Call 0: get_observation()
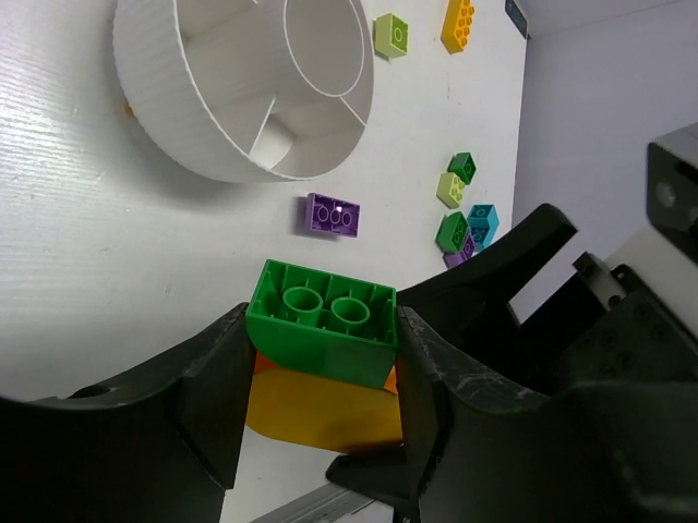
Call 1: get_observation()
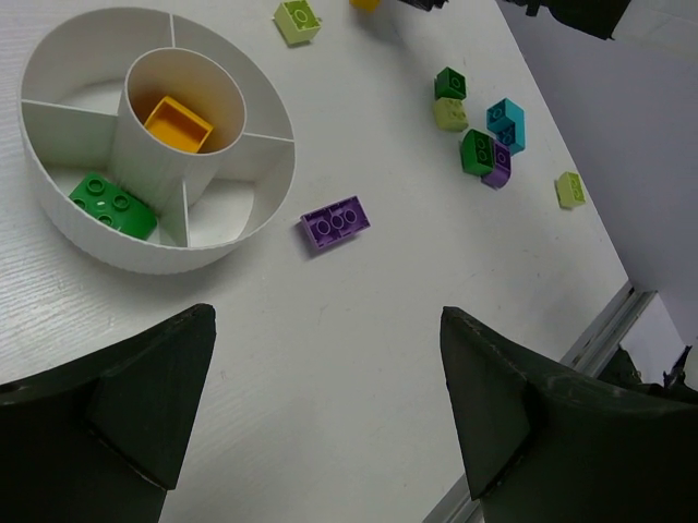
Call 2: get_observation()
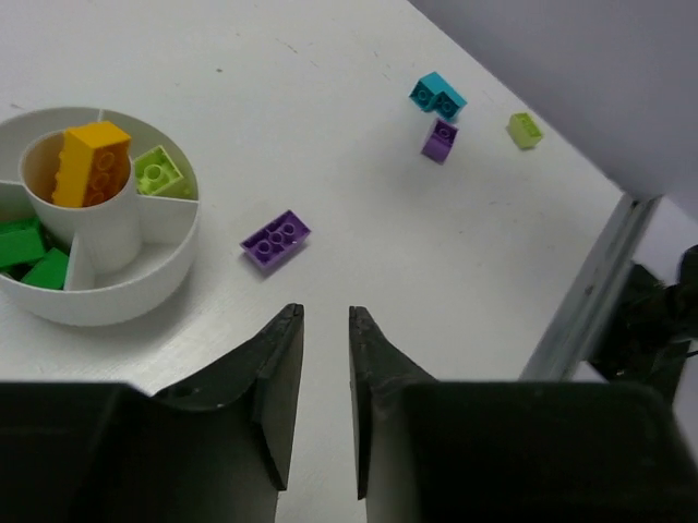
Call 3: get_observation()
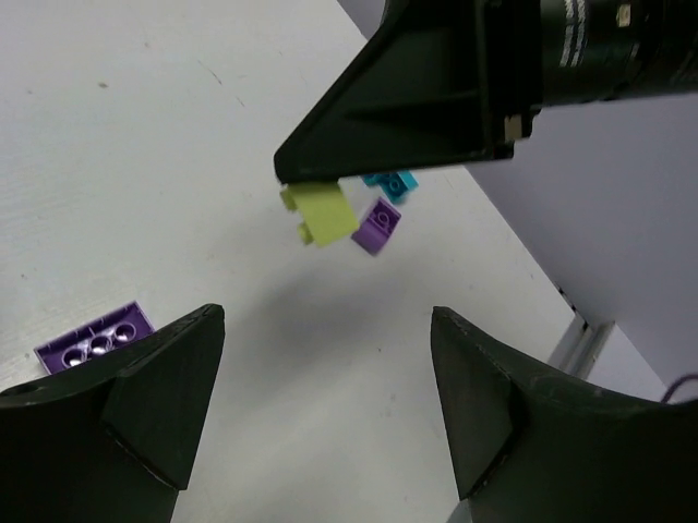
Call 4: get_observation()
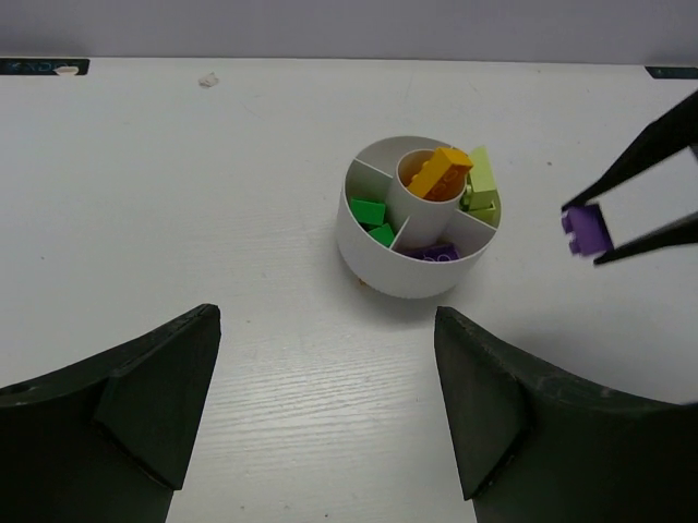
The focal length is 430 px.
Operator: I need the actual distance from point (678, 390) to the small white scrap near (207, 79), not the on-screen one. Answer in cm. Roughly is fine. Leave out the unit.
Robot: 66
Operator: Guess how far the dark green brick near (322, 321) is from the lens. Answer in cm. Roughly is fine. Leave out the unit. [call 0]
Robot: 14
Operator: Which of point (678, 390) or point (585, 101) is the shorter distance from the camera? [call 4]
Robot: point (678, 390)
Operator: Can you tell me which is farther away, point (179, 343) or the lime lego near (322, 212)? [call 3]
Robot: lime lego near (322, 212)
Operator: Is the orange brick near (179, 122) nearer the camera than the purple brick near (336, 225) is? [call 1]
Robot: yes
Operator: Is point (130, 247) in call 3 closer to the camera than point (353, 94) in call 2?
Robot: yes
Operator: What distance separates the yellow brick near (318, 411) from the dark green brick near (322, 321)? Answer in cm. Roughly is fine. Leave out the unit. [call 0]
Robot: 3
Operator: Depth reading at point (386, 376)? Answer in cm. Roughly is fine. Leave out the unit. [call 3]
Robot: 39
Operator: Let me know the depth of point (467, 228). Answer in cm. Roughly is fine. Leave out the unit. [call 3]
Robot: 55
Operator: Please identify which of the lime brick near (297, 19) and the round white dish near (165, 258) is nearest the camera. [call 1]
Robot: round white dish
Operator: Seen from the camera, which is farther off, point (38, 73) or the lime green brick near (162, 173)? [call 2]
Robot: point (38, 73)
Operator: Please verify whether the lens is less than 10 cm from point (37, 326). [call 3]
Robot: no
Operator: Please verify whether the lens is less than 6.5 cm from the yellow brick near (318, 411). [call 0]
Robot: no
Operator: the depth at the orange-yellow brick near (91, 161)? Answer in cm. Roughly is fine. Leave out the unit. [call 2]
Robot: 25
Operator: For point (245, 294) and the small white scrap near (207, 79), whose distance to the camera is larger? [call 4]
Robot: small white scrap near (207, 79)
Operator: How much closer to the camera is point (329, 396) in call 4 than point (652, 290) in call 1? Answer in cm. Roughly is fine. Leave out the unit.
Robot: 35
